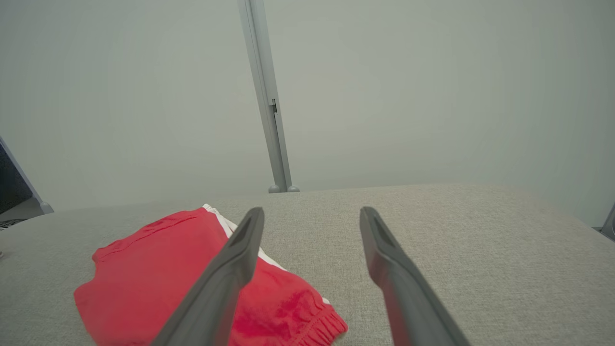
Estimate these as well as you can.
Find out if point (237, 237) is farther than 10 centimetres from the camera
no
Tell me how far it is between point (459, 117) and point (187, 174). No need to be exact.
82 centimetres
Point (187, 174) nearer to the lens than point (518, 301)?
no
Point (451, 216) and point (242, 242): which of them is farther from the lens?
point (451, 216)
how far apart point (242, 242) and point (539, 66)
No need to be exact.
78 centimetres
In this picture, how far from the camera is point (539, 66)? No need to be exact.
52 centimetres
